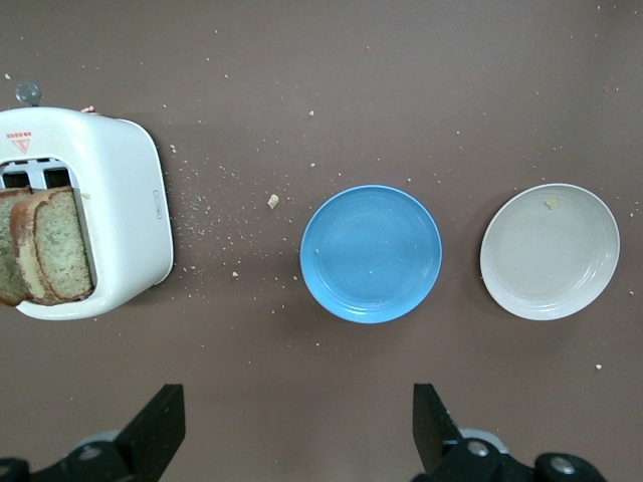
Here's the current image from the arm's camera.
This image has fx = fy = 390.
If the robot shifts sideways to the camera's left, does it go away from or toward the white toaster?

Toward

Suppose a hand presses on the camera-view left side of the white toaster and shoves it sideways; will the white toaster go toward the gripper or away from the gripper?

Toward the gripper

